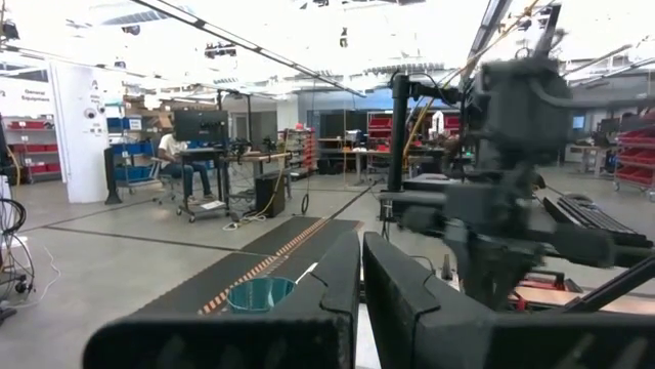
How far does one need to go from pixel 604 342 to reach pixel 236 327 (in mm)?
40

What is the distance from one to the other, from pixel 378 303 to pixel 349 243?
19 mm

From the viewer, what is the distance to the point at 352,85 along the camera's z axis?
19.496ft

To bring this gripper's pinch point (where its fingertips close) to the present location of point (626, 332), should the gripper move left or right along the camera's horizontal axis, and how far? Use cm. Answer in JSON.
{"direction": "right", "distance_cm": 2.2}

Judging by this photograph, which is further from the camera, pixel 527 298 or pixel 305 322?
pixel 527 298

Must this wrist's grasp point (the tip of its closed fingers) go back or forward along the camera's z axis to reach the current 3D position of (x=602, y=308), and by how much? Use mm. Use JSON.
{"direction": "forward", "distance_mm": 538}

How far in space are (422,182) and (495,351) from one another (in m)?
1.325

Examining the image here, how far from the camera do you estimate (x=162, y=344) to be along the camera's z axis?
0.035 metres

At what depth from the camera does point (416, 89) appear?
117.1 centimetres

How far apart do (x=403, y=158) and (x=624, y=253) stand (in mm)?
697

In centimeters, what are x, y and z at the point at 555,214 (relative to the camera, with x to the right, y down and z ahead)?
(80.6, 9.5, 117.6)

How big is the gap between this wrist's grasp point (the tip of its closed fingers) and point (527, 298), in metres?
0.815

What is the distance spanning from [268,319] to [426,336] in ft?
0.100

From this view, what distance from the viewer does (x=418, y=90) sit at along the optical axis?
116.4 centimetres

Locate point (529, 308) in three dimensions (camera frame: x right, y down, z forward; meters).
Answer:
(0.442, 0.265, 0.728)

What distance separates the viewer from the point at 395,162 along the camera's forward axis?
1.252 metres

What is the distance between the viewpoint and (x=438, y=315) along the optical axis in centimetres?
5.6

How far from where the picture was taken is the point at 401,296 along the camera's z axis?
6.5cm

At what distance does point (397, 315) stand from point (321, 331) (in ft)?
0.124

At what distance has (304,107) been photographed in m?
6.059

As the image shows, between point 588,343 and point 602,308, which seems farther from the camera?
point 602,308

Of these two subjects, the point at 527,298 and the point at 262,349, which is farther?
the point at 527,298

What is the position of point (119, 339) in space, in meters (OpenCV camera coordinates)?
(-0.023, 0.016, 0.035)

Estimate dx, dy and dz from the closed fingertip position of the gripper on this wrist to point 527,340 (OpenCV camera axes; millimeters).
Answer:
(11, -3, -74)

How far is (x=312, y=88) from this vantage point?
5982 millimetres
